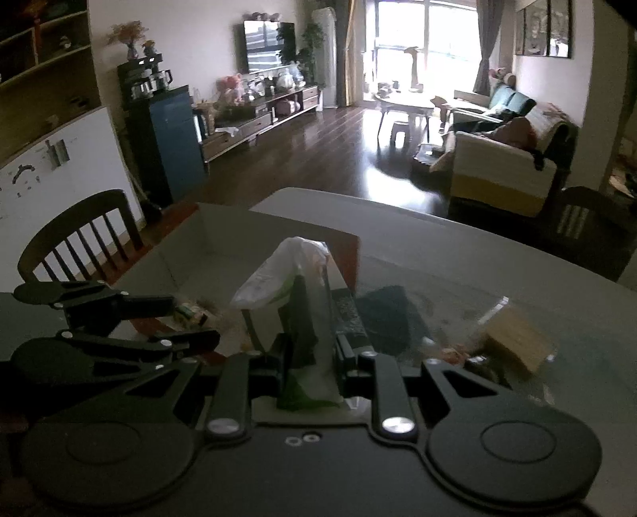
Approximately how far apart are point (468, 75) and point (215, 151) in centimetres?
378.8

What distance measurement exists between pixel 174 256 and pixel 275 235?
170mm

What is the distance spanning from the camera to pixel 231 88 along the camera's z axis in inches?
102.48

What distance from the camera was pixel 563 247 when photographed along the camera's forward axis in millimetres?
1508

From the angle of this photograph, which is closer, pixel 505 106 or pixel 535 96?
pixel 535 96

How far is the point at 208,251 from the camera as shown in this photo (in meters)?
0.51

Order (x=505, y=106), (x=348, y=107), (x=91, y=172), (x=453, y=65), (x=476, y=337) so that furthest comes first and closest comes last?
1. (x=348, y=107)
2. (x=453, y=65)
3. (x=505, y=106)
4. (x=91, y=172)
5. (x=476, y=337)

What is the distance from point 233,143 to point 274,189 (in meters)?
0.79

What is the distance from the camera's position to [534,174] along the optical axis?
135.9cm

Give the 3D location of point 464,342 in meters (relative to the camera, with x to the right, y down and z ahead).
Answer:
(0.211, 0.096, 0.364)

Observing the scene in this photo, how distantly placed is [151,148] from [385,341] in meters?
2.20

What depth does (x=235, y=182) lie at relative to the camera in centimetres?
238.1

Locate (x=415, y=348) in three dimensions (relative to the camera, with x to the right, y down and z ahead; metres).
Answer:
(0.137, 0.100, 0.365)

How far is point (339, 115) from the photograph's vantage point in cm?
387.7

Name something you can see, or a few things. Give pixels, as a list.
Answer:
- limp plastic bag [295, 271]

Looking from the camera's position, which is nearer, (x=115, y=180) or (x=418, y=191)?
(x=115, y=180)

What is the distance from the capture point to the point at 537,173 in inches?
52.95

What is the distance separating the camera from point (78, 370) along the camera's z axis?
108mm
